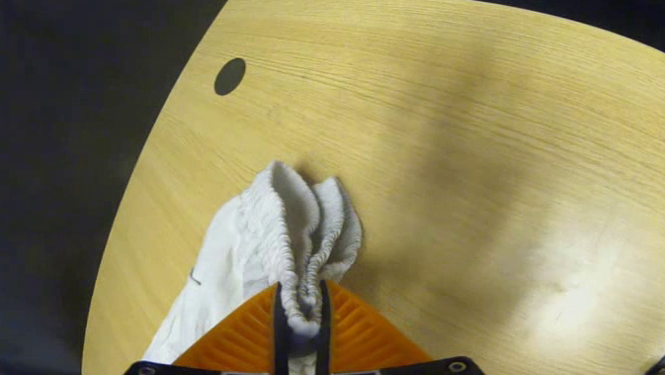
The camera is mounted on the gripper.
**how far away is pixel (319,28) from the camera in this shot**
11.6 in.

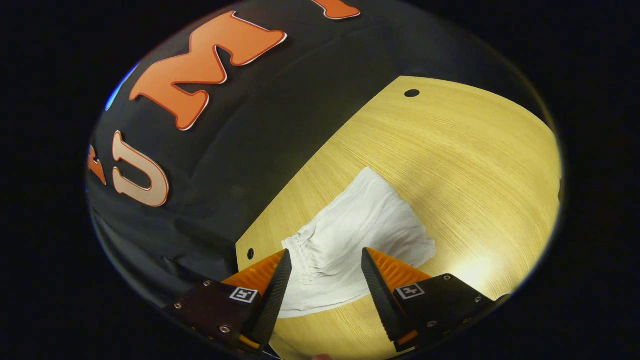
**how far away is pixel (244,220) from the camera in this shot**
23.8 in.

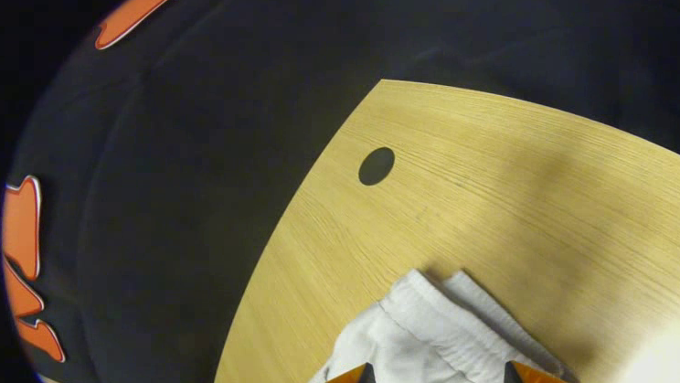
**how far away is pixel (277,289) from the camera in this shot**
15.5 in.

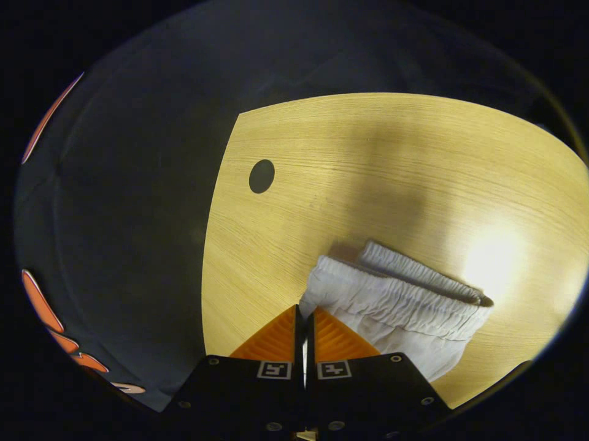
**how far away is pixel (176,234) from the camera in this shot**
12.3 in.

